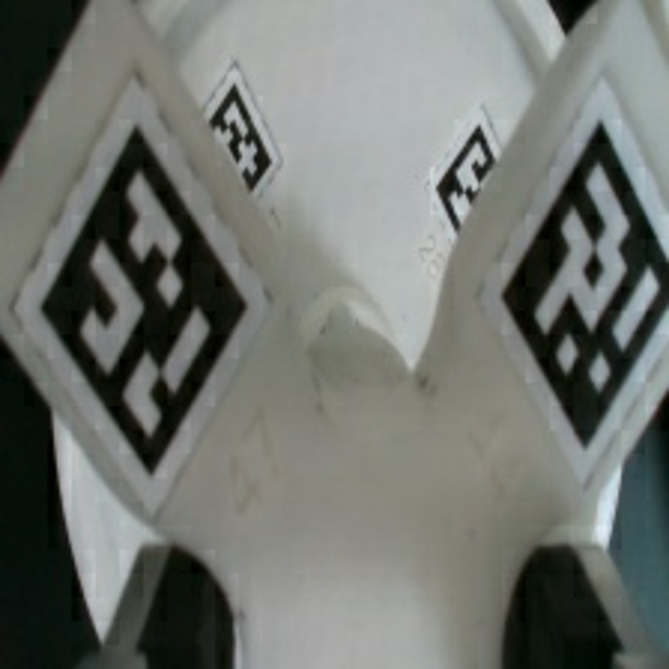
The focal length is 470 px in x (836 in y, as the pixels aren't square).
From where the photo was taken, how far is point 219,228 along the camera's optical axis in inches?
2.43

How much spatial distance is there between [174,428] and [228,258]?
1.5 cm

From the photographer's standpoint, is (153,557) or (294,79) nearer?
(153,557)

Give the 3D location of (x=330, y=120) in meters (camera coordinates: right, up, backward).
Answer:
(-0.003, 0.043, -0.172)

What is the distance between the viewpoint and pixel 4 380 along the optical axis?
0.587 feet

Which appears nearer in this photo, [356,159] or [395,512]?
[395,512]

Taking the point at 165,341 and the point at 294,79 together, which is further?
the point at 294,79

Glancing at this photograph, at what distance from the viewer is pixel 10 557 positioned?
0.609ft

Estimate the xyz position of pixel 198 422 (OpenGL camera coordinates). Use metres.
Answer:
(-0.019, -0.007, -0.064)

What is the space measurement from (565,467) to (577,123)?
2.7cm

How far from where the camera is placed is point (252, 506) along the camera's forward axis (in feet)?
0.219

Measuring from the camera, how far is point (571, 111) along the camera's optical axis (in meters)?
0.061

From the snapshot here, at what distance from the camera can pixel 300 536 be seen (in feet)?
0.224

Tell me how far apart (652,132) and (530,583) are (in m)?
0.040

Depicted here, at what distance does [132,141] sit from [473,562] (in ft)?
0.190

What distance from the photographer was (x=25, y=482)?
18.3 cm

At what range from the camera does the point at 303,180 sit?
16.4cm

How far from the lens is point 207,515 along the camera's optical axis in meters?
0.066

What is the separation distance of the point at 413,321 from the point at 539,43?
2.74 inches

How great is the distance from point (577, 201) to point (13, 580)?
0.214 metres

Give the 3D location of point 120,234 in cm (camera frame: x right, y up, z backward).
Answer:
(-2.8, 0.7, -6.1)
